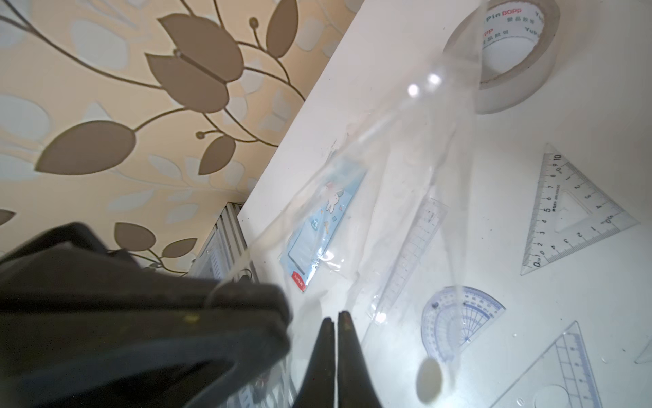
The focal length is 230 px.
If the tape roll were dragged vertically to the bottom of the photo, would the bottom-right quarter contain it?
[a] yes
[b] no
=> a
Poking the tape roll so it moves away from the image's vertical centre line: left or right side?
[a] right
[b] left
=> b
